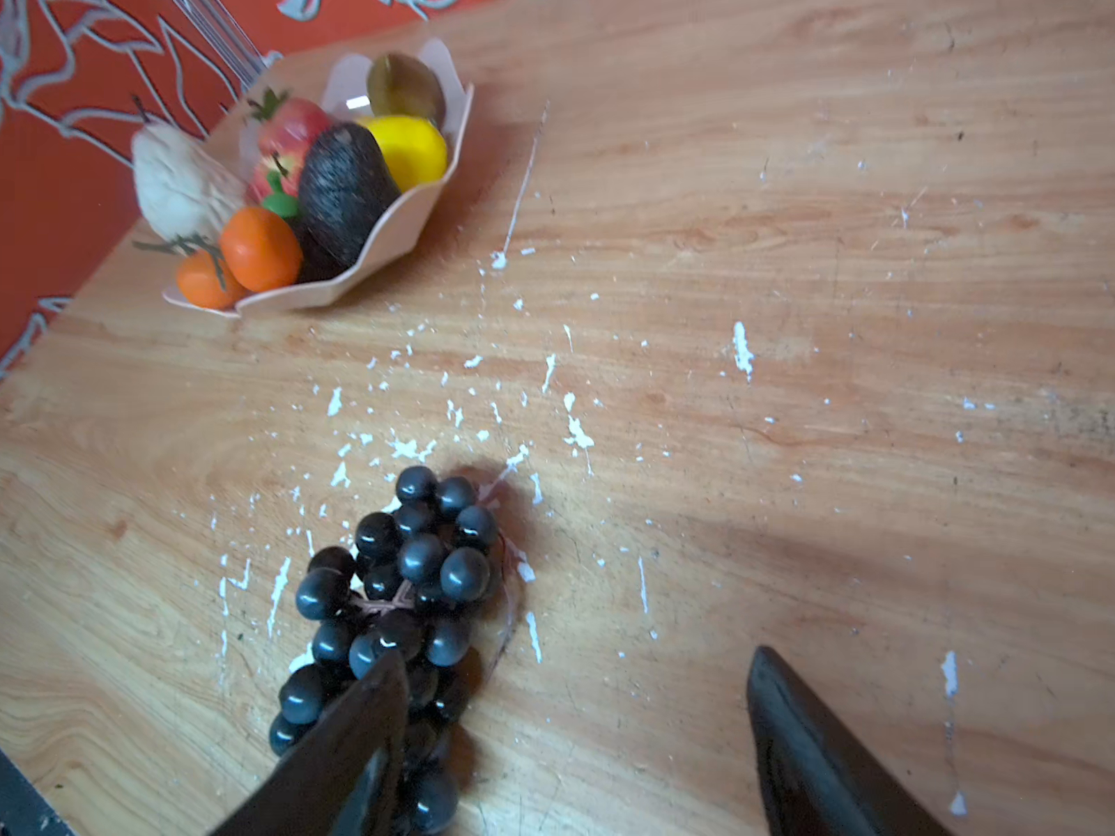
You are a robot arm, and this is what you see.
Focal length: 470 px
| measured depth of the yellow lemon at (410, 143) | 31 cm. |
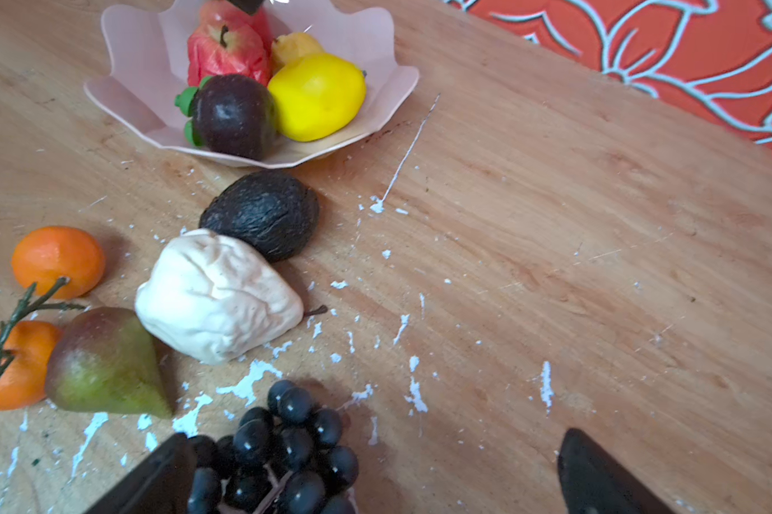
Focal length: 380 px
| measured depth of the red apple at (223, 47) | 30 cm. |
